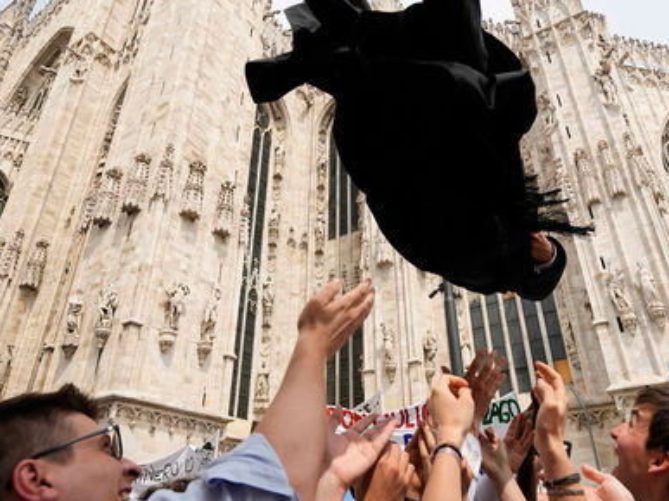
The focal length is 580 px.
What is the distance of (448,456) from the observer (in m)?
1.78

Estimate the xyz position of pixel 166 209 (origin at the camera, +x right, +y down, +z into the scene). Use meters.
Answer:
(-4.20, -1.09, 15.16)

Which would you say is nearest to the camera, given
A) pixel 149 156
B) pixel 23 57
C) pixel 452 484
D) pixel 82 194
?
pixel 452 484

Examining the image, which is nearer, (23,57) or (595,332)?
(595,332)

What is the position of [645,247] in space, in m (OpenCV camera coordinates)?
(8.54, -0.11, 15.39)

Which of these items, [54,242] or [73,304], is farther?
[54,242]

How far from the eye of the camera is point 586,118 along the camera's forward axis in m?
17.6

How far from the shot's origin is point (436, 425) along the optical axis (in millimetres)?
1984

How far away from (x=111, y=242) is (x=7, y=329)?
449 centimetres

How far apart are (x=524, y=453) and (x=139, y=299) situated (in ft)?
40.8

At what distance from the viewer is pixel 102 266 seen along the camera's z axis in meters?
15.0

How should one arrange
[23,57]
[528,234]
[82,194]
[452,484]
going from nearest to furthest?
[452,484]
[528,234]
[82,194]
[23,57]

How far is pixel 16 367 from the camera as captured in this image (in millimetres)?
16254

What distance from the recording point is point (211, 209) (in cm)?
1595

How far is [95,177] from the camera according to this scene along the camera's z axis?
19.1m

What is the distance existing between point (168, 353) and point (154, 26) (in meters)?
11.8

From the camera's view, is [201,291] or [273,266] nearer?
[201,291]

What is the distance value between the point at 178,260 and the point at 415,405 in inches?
264

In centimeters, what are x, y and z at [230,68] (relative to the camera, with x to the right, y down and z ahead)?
(-322, -584, 1853)

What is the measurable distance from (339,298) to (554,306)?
1640 cm

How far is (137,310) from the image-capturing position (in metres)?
13.7

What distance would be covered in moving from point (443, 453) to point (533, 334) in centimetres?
1595

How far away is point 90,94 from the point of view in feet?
72.3
